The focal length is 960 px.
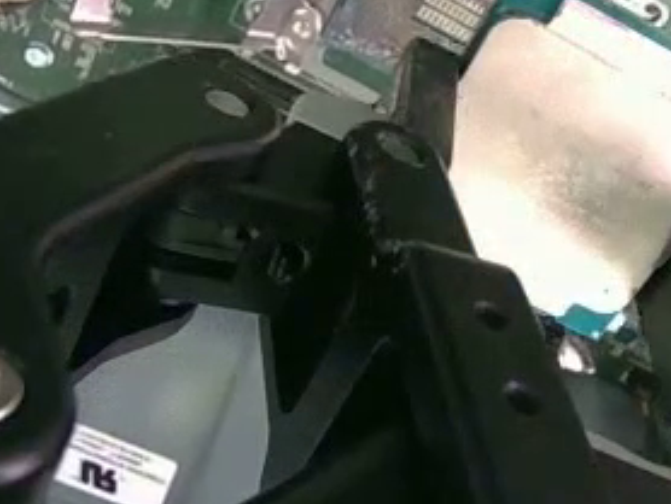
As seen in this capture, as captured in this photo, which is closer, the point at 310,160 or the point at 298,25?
the point at 310,160

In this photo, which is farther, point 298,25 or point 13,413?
point 298,25

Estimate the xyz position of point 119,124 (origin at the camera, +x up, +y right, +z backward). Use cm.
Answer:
(1.2, -2.0, -9.6)

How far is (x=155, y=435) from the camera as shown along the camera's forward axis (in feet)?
0.79

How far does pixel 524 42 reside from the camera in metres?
0.13

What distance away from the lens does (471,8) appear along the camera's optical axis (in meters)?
0.26

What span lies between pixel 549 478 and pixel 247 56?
231 millimetres

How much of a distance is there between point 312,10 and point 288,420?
0.600 ft

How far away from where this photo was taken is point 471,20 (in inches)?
10.40

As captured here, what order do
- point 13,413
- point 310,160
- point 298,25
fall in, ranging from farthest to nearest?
point 298,25 > point 310,160 > point 13,413

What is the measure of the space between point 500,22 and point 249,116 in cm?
4.3

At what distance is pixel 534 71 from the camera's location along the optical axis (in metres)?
0.13

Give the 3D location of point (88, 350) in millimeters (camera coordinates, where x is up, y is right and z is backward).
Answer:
(-10, -24, -100)

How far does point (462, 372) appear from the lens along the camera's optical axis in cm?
7.7

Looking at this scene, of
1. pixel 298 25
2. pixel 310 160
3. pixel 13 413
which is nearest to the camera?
pixel 13 413

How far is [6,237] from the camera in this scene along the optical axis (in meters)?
0.08

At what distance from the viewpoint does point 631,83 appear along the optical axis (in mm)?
130

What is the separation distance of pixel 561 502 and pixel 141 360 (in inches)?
7.83

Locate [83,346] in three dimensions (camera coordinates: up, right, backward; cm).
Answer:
(-0.9, -2.4, -10.0)

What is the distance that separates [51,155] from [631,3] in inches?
8.02

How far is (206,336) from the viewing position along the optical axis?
0.27 meters
